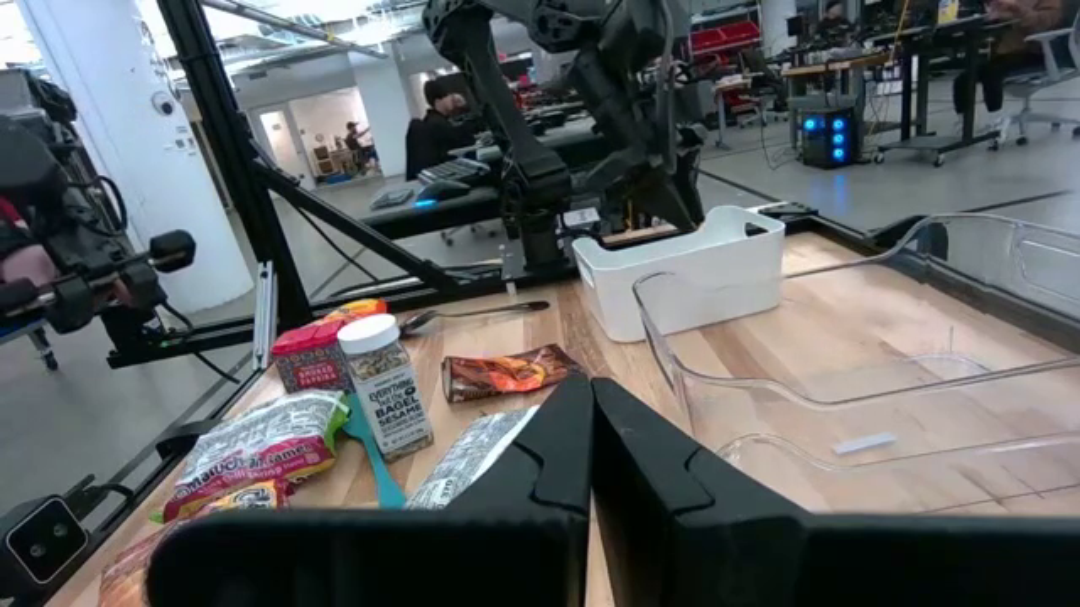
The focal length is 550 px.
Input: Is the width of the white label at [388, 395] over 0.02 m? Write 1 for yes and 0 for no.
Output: 1
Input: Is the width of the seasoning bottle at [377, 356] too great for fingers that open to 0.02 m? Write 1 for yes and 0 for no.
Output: 1
